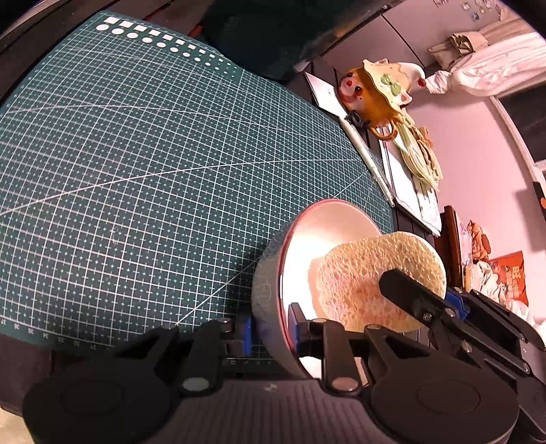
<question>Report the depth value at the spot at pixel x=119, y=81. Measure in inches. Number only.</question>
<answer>5.7</answer>
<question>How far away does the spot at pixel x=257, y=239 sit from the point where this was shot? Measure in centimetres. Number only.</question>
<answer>19.3</answer>
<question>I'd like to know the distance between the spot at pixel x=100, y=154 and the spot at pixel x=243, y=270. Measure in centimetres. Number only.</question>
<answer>13.1</answer>
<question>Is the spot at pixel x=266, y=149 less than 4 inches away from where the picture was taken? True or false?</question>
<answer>False.</answer>
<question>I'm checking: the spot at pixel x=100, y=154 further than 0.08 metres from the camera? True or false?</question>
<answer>True.</answer>
